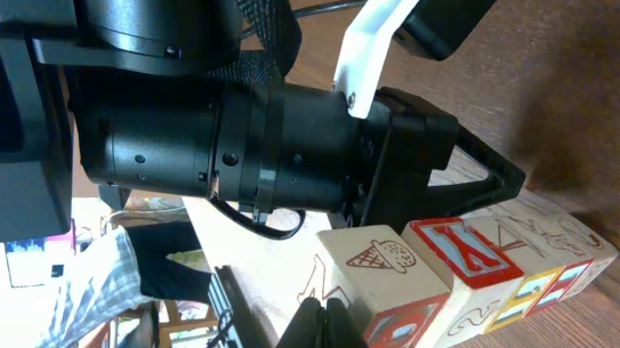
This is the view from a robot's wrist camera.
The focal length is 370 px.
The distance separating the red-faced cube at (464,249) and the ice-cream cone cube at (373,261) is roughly 3.8 centimetres.
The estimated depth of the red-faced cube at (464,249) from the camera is 12.2 centimetres.
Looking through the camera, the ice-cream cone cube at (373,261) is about 10.4 centimetres away.
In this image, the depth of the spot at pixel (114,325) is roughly 190.0 centimetres.
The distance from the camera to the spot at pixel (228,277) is 57.5 centimetres.
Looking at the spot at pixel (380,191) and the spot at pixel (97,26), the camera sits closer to the spot at pixel (97,26).
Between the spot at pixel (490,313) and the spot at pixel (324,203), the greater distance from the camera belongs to the spot at pixel (324,203).
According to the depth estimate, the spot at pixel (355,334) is 7.1 centimetres from the camera.
